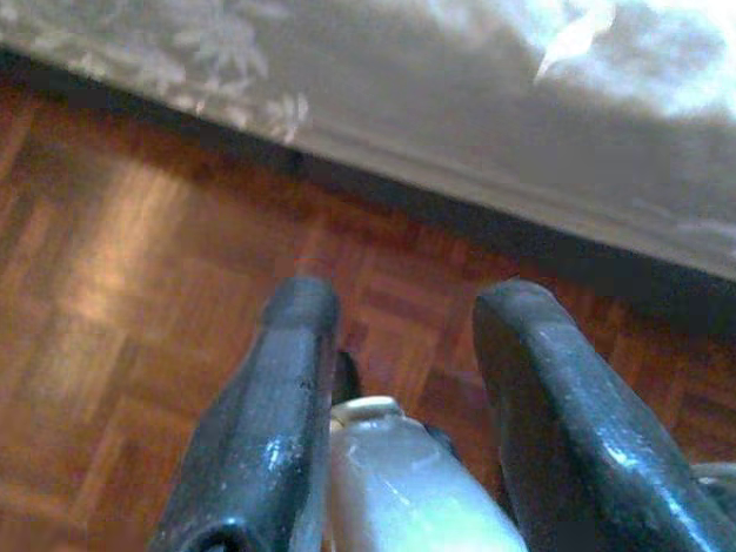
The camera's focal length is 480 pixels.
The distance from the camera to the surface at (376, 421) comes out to 24.4 cm.
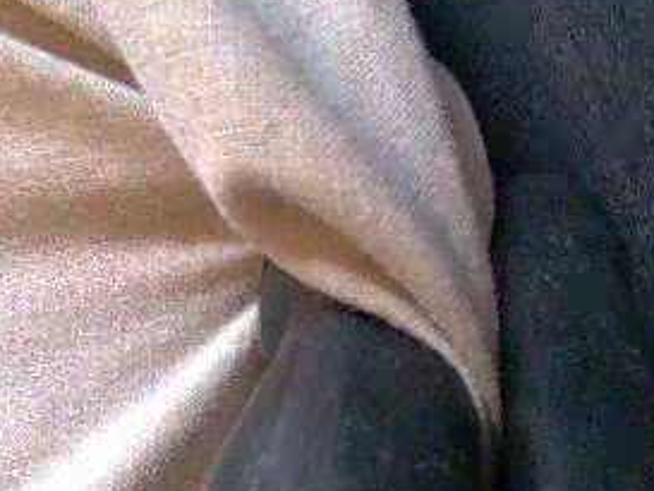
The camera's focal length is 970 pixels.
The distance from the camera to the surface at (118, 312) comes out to 9.4 cm.
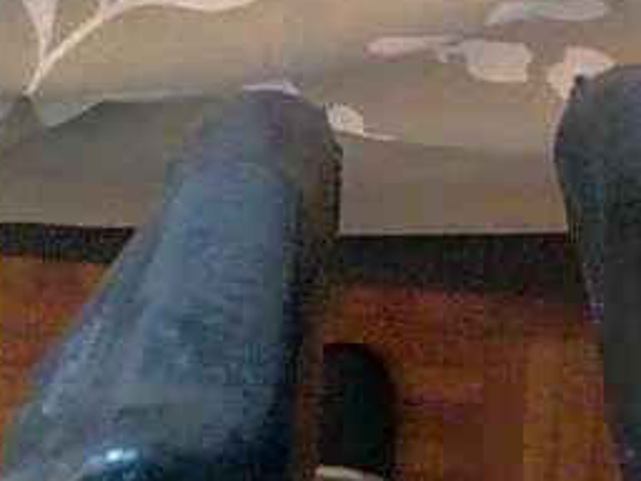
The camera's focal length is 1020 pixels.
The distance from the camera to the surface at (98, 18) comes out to 18.8 cm.
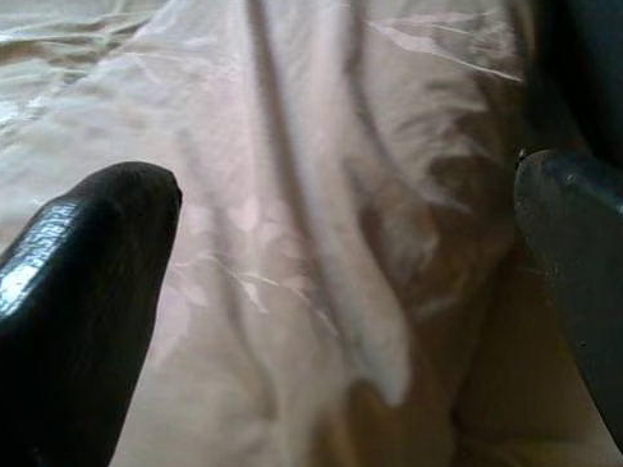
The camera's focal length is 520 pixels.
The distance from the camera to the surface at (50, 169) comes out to 34.1 cm.
